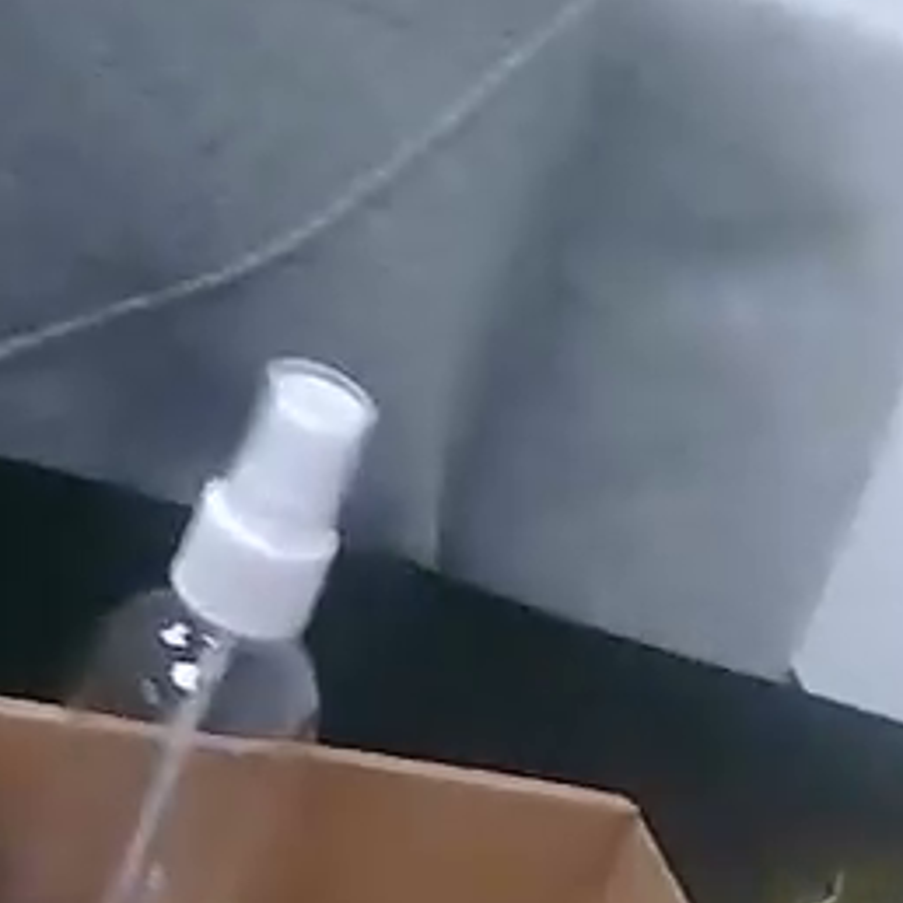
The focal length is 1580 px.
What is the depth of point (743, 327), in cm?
51.6
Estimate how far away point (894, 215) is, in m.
0.52
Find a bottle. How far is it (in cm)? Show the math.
Position in the image: (204, 656)
Edge pixels: (140, 596), (315, 706)
Size in pixels = √((315 − 140)² + (706 − 596)²) = 207 px
Physical size ≈ 3.7 cm
Distance = focal length × physical size / size in pixels = 1580 × 3.7 / 207 = 28.2 cm
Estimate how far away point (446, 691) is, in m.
0.47
